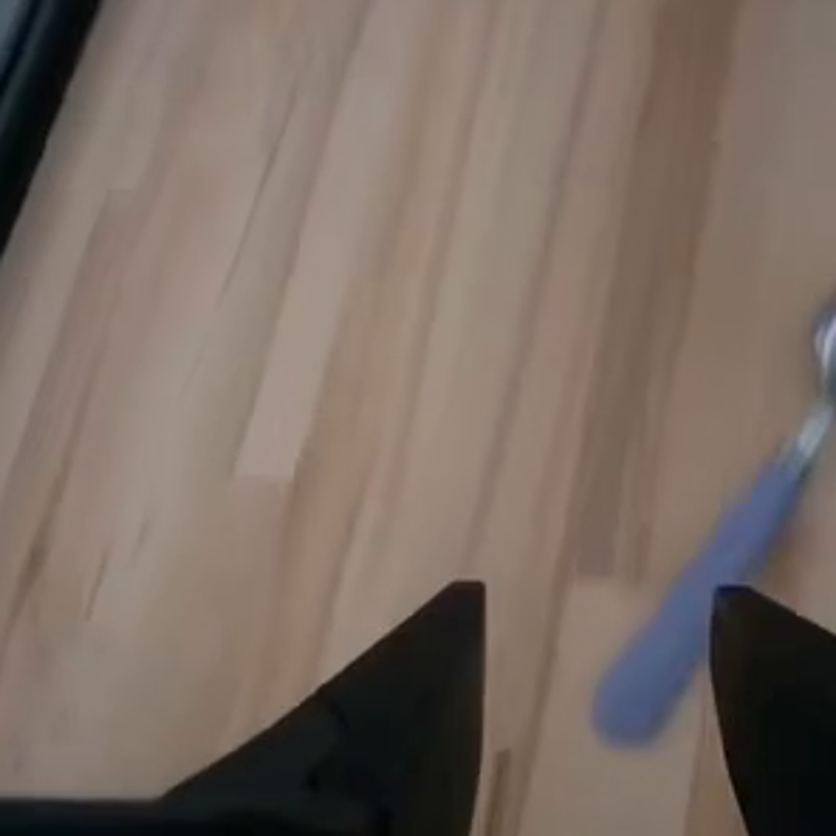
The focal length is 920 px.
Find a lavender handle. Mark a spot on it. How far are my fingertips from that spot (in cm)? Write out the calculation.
Where the fingertips would meet: at (616, 637), depth: about 11.0 cm
Lavender handle: at (653, 667), depth: about 24.7 cm
Ahead = object depth - fingertip depth = 24.7 - 11.0 = 13.7 cm
Right of the fingertips: about 2.3 cm
Down from the fingertips: about 3.3 cm
Distance = sqrt(ahead^2 + right^2 + down^2) = sqrt(13.7^2 + 2.3^2 + 3.3^2) = 14.3 cm
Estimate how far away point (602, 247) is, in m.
0.300
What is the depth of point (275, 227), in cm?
33.5
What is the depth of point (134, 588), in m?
0.299
